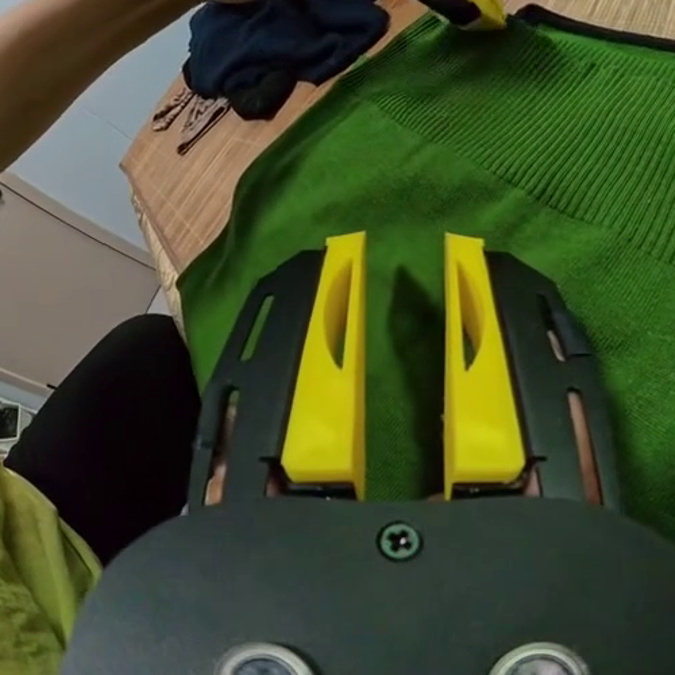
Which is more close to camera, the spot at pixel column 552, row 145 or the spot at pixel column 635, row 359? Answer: The spot at pixel column 635, row 359.
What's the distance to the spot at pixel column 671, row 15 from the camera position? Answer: Roughly 12.9 cm.
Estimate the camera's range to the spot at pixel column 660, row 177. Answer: Roughly 12.3 cm.
